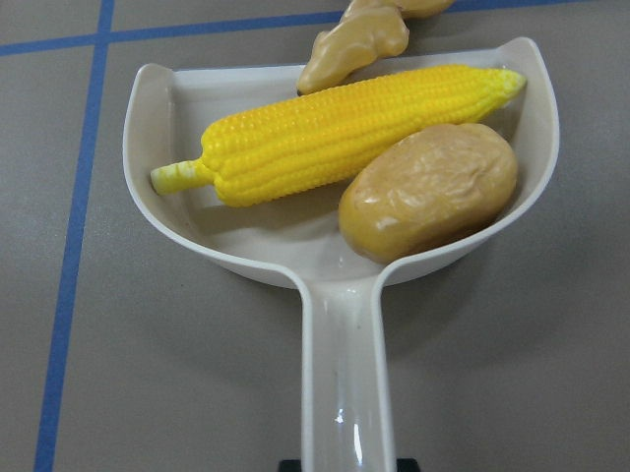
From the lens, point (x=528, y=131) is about 24.2 centimeters away.
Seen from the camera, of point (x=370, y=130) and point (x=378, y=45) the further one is point (x=378, y=45).
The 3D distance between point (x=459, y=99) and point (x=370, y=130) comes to 5.0 centimeters.
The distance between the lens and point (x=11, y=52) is 32.8 centimeters.
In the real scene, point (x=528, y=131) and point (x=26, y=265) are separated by 29.2 centimeters, point to point.
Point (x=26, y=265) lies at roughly 26.8 centimeters from the camera.
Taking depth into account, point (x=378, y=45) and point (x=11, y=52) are 26.4 centimeters apart.
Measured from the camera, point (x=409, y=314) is 24.2 centimeters away.
